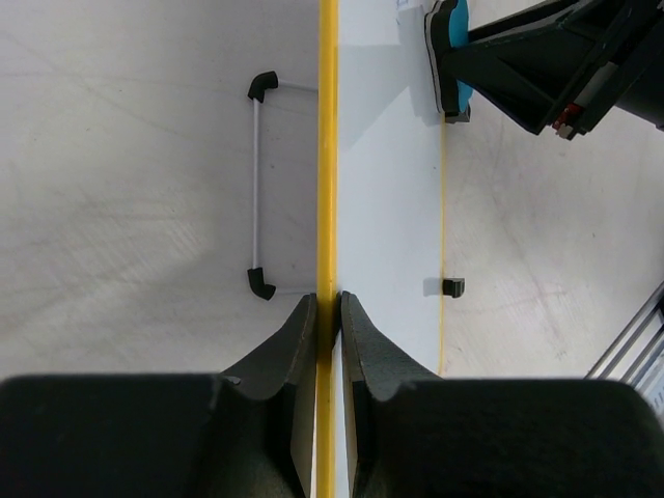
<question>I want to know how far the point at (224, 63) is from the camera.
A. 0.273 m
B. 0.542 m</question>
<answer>A</answer>
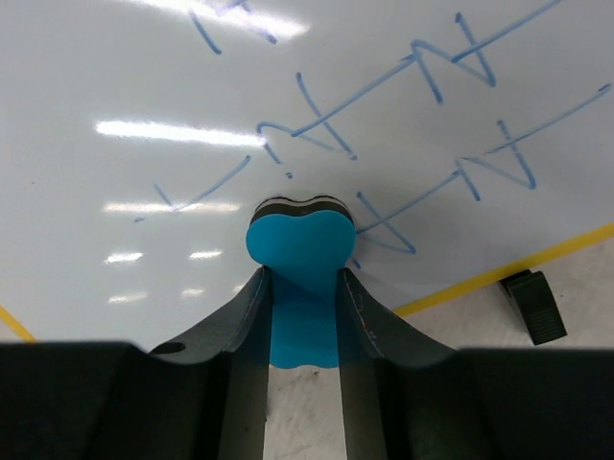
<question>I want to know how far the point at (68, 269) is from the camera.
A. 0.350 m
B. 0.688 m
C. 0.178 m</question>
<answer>C</answer>
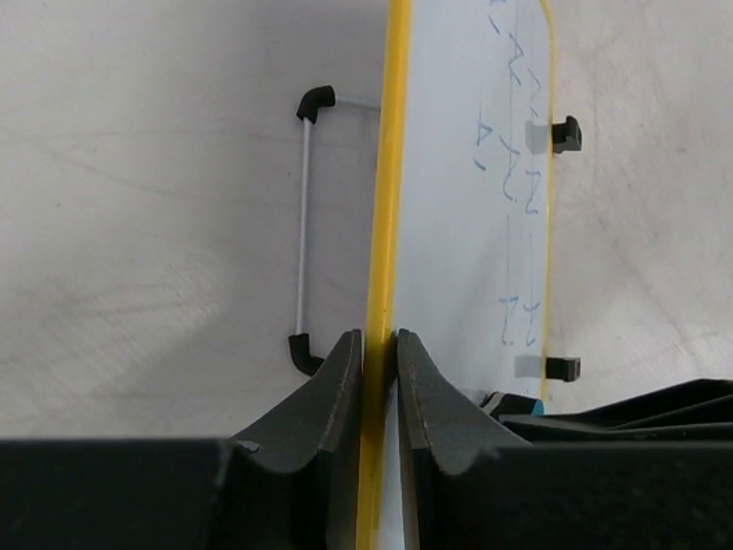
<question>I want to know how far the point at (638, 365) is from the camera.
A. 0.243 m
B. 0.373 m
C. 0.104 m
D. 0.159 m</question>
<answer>B</answer>
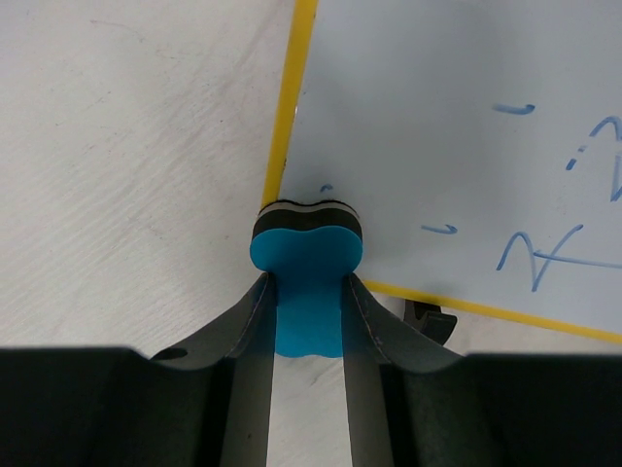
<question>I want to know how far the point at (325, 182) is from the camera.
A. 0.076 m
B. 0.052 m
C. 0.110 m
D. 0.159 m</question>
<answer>D</answer>
